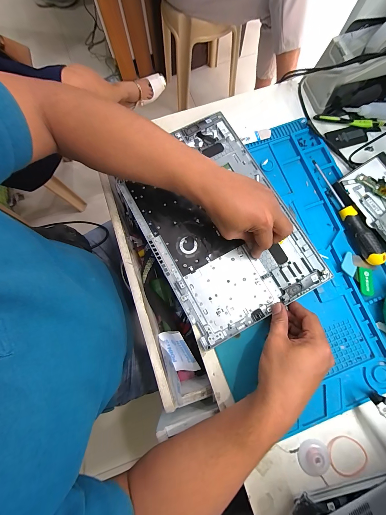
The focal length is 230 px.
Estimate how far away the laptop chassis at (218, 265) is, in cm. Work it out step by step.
Endpoints: (180, 128), (286, 304)
Real span ≈ 35.2 cm
Span in pixels = √((286 − 180)² + (304 − 128)²) = 205 px
Depth = focal length × real span ÷ span in pixels = 230 × 35.2 ÷ 205 = 39.5 cm
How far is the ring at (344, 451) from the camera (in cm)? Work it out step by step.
Endpoints: (347, 435), (347, 478)
Real span ≈ 6.2 cm
Span in pixels = 478 − 435 = 43 px
Depth = focal length × real span ÷ span in pixels = 230 × 6.2 ÷ 43 = 33.2 cm
